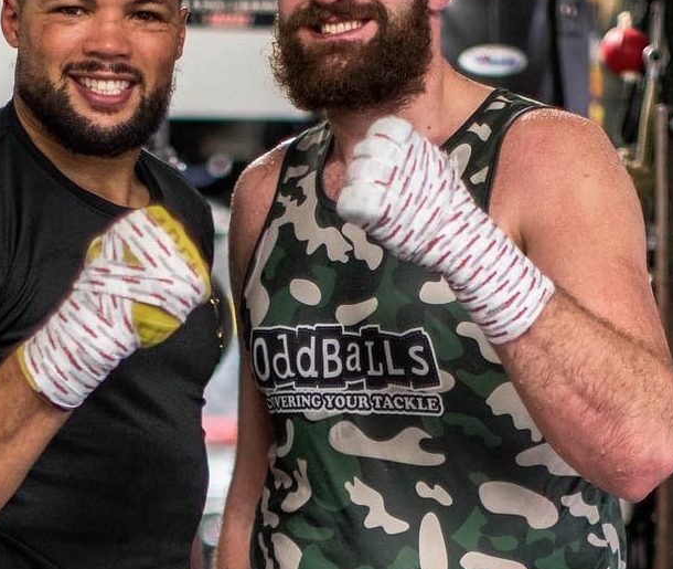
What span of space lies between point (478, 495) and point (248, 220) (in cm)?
54

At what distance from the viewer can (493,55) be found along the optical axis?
12.1 ft

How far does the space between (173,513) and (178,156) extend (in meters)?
2.57

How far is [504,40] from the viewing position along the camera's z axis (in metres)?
3.69

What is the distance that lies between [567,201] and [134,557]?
2.34ft

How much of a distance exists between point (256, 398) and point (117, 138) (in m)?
0.46

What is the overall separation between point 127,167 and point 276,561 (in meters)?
0.57

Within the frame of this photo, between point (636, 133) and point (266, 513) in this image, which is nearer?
point (266, 513)

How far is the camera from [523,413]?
5.68ft

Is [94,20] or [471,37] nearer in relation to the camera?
[94,20]

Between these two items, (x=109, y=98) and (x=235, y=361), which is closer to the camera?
(x=109, y=98)

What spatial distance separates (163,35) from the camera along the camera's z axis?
6.03 ft

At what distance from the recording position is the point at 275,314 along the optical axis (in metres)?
1.87

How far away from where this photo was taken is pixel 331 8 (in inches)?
72.3

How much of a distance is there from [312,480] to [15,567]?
0.39 metres

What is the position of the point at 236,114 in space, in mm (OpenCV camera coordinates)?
(-311, -529, 4347)

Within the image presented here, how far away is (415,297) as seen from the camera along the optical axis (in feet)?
5.78

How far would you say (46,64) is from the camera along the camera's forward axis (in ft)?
5.84

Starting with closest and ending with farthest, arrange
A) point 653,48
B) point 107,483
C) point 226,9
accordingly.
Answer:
point 107,483 → point 653,48 → point 226,9

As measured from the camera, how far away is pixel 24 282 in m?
1.68

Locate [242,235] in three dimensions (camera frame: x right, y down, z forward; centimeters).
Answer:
(-14, -7, 203)

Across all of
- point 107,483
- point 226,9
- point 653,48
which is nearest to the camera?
point 107,483

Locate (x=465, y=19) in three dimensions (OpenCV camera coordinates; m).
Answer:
(0.34, -0.70, 3.69)
